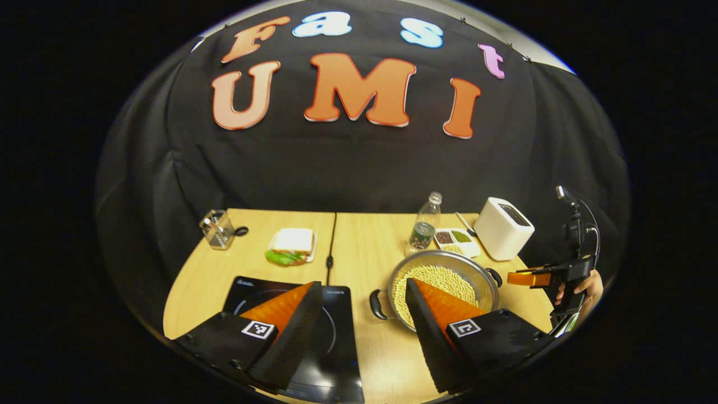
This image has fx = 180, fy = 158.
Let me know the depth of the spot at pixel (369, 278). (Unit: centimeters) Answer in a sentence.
The spot at pixel (369, 278) lies at roughly 41 cm from the camera.
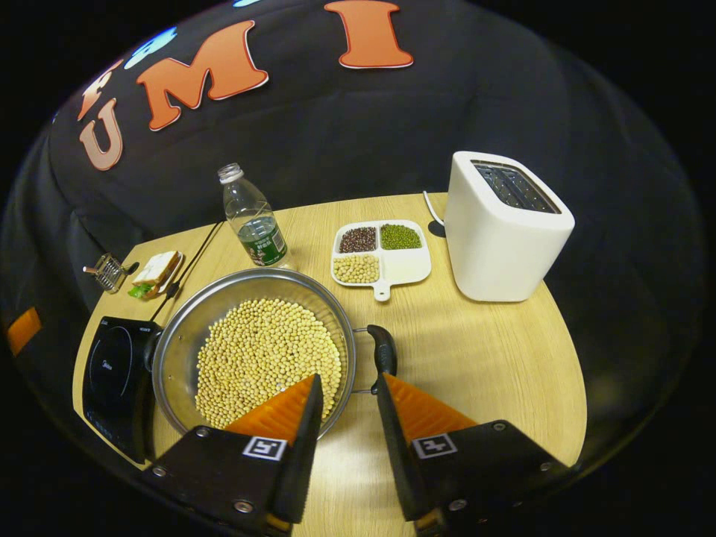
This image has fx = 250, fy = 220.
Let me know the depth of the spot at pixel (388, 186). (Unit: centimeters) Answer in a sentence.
The spot at pixel (388, 186) lies at roughly 57 cm from the camera.
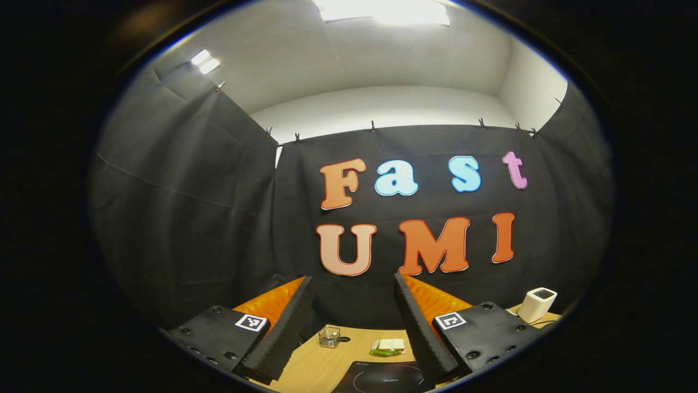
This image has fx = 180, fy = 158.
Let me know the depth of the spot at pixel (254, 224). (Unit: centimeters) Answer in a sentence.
The spot at pixel (254, 224) lies at roughly 74 cm from the camera.
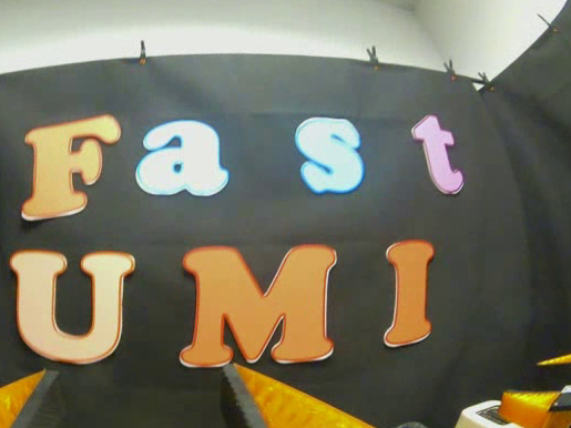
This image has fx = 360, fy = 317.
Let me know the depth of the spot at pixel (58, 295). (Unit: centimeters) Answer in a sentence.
The spot at pixel (58, 295) lies at roughly 55 cm from the camera.
